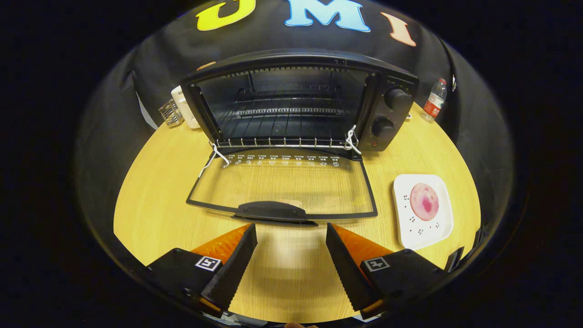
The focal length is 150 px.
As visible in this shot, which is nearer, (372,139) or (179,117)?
(372,139)

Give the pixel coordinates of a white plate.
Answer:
(423,232)

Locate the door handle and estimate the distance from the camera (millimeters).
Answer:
(272, 211), 165 millimeters

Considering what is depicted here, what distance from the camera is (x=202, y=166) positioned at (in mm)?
255

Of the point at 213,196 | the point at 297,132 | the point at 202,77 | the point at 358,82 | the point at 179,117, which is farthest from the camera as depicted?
the point at 179,117

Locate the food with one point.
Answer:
(424, 202)

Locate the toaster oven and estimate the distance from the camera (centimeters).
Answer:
(291, 102), 31.6 centimeters

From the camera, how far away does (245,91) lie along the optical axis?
31.4cm

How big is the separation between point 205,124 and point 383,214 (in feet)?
1.094

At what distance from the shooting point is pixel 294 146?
221 mm

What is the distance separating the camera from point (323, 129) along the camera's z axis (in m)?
0.268

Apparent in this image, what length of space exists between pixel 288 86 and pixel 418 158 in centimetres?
39.0

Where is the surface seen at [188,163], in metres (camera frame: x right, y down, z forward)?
(-0.236, -0.007, 0.261)

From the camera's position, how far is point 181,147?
295 mm

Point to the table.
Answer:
(155, 182)

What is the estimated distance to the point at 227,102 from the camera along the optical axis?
0.803 feet

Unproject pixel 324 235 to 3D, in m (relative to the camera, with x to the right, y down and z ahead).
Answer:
(0.039, 0.108, 0.176)

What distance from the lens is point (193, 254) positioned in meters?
0.060

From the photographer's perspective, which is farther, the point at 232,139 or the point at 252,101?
the point at 252,101

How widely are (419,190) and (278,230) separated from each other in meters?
0.265

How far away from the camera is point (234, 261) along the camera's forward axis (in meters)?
0.072

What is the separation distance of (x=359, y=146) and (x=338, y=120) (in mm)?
84
